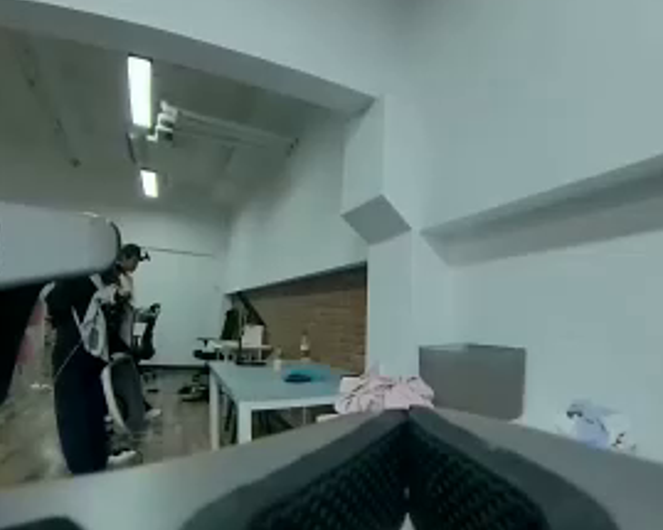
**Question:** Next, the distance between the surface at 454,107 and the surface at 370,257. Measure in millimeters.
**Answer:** Straight line: 837 millimeters.

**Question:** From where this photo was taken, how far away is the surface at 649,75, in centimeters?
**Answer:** The depth is 62.8 centimeters.

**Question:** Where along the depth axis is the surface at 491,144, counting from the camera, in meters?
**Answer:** The depth is 1.150 meters.

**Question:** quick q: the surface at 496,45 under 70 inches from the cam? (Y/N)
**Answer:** Y.

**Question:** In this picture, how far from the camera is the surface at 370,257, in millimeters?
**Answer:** It's 1857 millimeters away.

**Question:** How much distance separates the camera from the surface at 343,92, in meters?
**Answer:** That's 1.603 meters.

